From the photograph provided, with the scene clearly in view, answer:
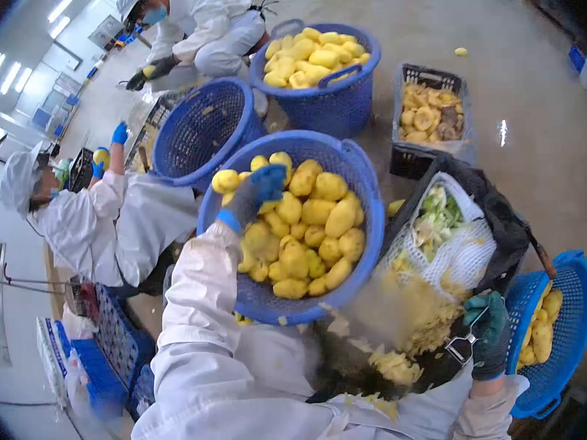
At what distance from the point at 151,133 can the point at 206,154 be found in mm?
430

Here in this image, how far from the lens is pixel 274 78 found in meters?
0.604

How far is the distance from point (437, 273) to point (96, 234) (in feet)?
3.299

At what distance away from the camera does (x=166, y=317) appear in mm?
273

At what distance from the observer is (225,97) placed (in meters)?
0.819

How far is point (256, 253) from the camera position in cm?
61.8

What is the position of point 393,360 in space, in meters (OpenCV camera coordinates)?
(0.219, 0.302, 0.383)

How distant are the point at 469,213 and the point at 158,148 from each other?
3.436ft

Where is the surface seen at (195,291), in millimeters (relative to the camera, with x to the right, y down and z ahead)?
(-139, 101, 290)

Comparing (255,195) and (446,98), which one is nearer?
(255,195)

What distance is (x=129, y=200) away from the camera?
0.609 metres

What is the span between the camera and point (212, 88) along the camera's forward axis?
75.1cm

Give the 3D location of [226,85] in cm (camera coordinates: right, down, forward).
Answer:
(-26.0, -53.1, 74.8)

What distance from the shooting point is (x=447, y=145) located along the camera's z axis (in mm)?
550

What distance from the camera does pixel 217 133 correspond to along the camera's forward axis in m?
0.958

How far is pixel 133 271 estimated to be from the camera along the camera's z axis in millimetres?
685

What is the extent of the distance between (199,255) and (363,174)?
1.132ft

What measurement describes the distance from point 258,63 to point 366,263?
0.746 meters

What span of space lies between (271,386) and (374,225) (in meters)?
0.369
